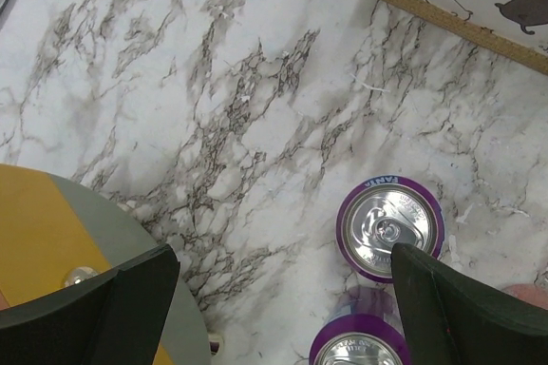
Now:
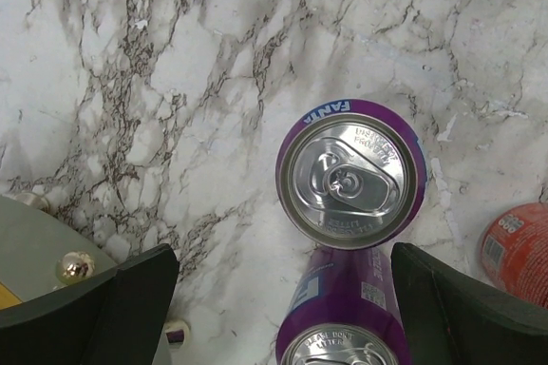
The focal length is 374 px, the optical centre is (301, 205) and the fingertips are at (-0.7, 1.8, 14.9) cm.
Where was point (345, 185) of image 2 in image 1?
[387, 232]
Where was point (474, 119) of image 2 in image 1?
[487, 210]
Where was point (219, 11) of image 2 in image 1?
[305, 99]
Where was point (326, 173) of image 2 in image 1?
[375, 221]
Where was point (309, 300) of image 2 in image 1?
[342, 316]
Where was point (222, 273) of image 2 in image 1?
[262, 299]
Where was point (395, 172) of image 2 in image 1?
[423, 229]
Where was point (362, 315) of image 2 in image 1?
[383, 332]
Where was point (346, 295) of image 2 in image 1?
[372, 316]
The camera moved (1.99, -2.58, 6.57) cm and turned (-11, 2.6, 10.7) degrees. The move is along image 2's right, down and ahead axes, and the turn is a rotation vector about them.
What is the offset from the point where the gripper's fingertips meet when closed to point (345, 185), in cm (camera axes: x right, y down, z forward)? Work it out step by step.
Match in image 1: (387, 232)
Lens distortion: small
Without the rotation = (387, 232) rotated by (11, -2.6, -10.7) degrees = (367, 146)
Shift in y = 146 - 185 = -39 px
Pixels from centre = 146 - 205 = -59 px
Depth = (focal length × move down - pixels from centre × move ahead) / shift = (374 × (-2.58) - (-59) × 6.57) / (-39) = (-964.92 - (-387.63)) / (-39) = -577.29 / (-39) = 14.8 cm
Right of the camera = (x - centre x) × depth / focal length = (345 - 301) × 14.8 / 374 = 1.7 cm
Down from the camera = (y - centre y) × depth / focal length = (185 - 205) × 14.8 / 374 = -0.8 cm
Offset = (right, down, depth) - fingertips = (1.7, -0.8, 14.8) - (-0.7, 1.8, 14.9) = (2.4, -2.6, -0.1) cm
Would the fingertips close on that exact spot? no
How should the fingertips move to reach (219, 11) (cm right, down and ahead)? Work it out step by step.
Match in image 1: (305, 99)
Lens distortion: small
Without the rotation = (305, 99) rotated by (11, -2.6, -10.7) degrees = (259, 19)
Shift in x = 259 - 219 = 40 px
Pixels from centre = 259 - 301 = -42 px
Depth = (focal length × move right - pixels from centre × move ahead) / shift = (374 × 1.99 - (-42) × 6.57) / 40 = (744.26 - (-275.94)) / 40 = 1020.2 / 40 = 25.5 cm
Right of the camera = (x - centre x) × depth / focal length = (219 - 301) × 25.5 / 374 = -5.6 cm
Down from the camera = (y - centre y) × depth / focal length = (11 - 205) × 25.5 / 374 = -13.2 cm
Offset = (right, down, depth) - fingertips = (-5.6, -13.2, 25.5) - (-0.7, 1.8, 14.9) = (-4.9, -15.0, 10.6) cm
Would the fingertips close on that exact spot? no
